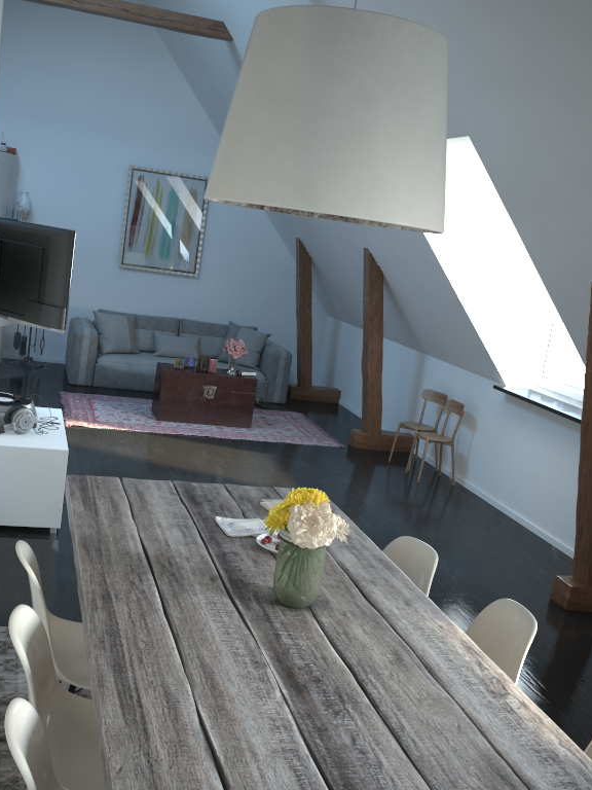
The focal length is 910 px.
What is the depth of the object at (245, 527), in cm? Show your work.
Edge pixels: (216, 523), (266, 526)
Physical size ≈ 18.8 cm
Size in the image = √((266 − 216)² + (526 − 523)²) = 50 px
Depth = focal length × physical size / size in the image = 910 × 18.8 / 50 = 342.2 cm
